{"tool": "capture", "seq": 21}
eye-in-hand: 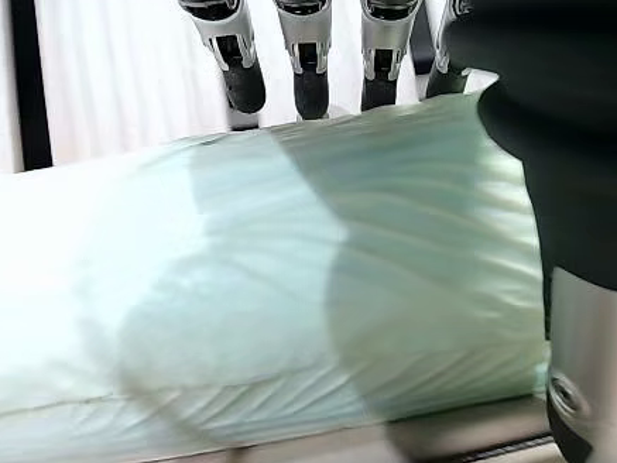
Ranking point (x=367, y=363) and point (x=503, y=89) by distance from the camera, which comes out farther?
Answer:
Point (x=367, y=363).
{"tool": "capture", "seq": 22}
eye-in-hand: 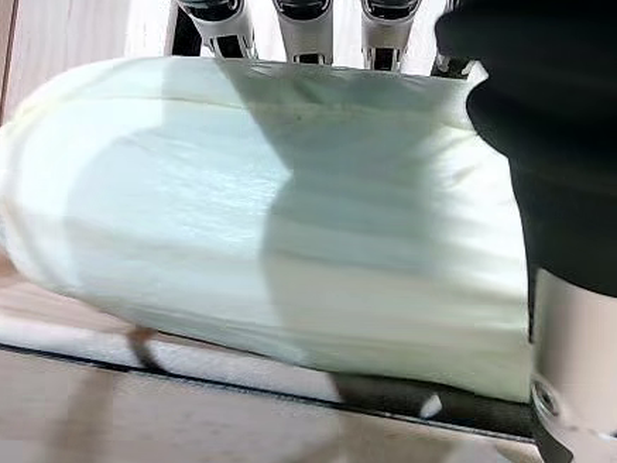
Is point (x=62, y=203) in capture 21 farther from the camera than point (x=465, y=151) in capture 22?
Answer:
Yes.
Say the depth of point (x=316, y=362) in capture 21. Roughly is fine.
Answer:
9cm.
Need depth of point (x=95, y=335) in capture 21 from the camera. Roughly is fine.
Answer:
10cm.
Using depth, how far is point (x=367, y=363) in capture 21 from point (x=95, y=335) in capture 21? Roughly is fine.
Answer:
6cm.
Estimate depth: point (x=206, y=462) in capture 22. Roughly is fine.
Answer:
8cm.
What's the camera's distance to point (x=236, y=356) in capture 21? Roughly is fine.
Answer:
10cm.
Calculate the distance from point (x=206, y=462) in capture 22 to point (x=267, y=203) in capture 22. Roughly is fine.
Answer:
5cm.
